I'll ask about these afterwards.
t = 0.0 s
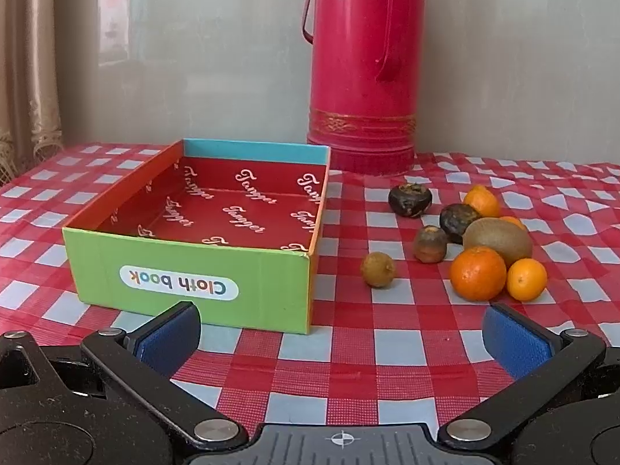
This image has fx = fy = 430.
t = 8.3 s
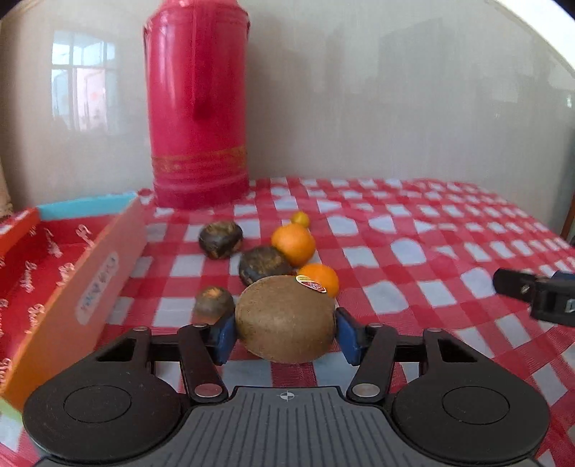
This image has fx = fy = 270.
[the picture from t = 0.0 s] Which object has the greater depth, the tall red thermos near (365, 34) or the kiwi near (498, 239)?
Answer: The tall red thermos.
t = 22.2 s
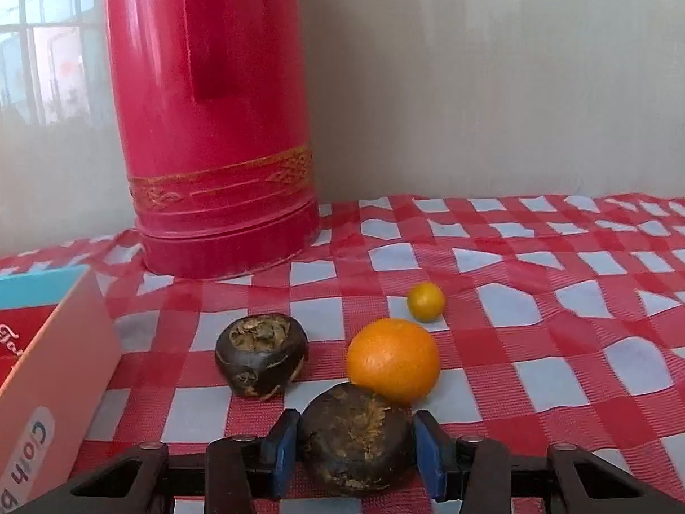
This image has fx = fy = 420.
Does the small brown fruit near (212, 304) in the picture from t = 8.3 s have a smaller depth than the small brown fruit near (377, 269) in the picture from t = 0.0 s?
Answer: Yep.
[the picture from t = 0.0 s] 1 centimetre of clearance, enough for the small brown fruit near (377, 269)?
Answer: Nope.
